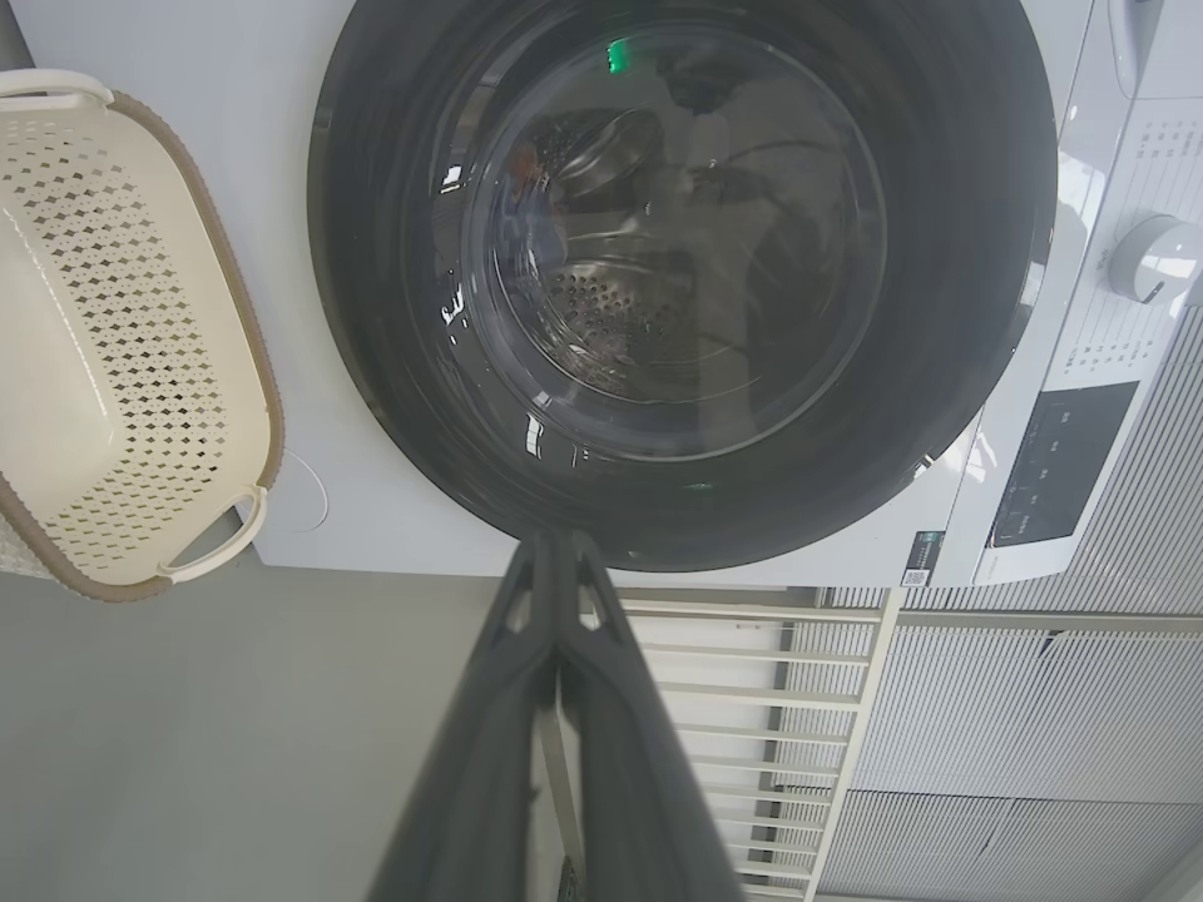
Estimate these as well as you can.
camera-to-white knob distance ... 34.8 centimetres
Euclidean distance the door to the white knob ... 48.5 centimetres
the white knob width estimate ... 4.5 centimetres
